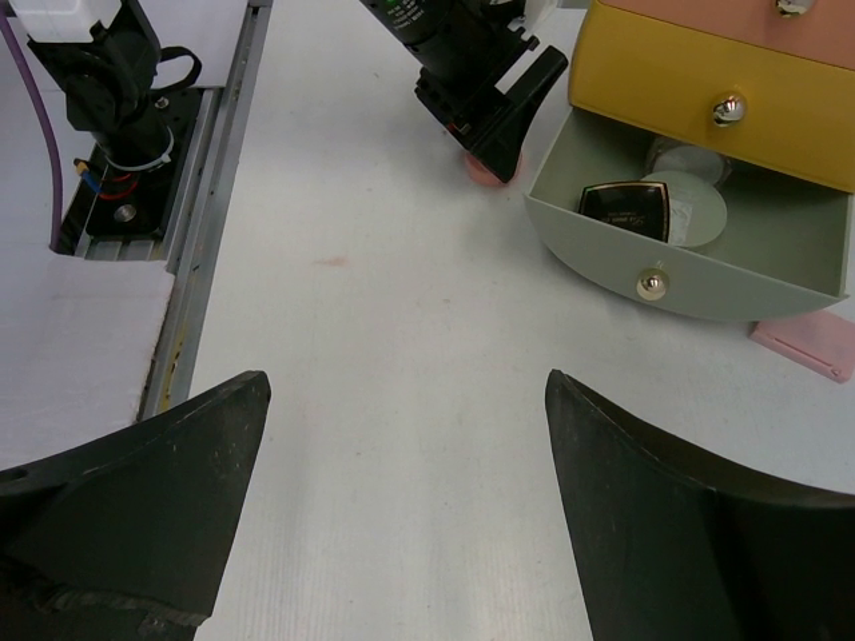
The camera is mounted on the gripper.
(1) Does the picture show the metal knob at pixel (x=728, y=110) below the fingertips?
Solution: No.
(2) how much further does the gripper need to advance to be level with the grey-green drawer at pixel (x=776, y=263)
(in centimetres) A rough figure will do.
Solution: The grey-green drawer at pixel (x=776, y=263) is 20 cm ahead.
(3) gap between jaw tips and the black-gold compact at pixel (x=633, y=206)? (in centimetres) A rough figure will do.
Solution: 32 cm away.
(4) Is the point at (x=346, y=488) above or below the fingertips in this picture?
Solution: In the picture, the point at (x=346, y=488) is below the fingertips.
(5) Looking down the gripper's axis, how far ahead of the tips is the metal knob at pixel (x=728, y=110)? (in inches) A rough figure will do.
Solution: About 10 in along the axis.
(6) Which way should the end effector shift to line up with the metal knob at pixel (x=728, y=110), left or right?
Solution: It's right for the metal knob at pixel (x=728, y=110).
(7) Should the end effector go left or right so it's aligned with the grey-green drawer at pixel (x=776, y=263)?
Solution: Right!
